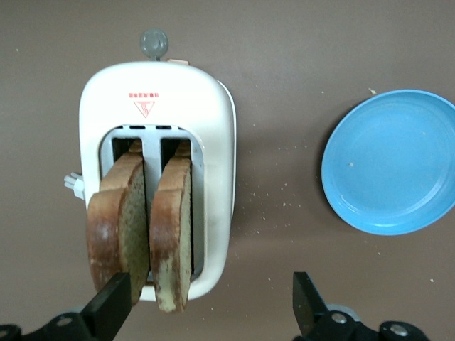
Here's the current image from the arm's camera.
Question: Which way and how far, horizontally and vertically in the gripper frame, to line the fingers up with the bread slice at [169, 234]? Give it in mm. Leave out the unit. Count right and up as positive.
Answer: -27, 25

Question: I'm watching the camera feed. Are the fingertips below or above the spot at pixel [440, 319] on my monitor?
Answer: above

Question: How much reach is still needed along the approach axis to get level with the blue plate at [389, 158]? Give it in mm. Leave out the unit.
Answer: 222

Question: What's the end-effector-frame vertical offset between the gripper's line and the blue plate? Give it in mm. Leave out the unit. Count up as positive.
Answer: 65

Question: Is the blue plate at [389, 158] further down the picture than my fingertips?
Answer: no

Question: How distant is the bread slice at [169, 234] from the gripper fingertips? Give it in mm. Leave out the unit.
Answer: 37

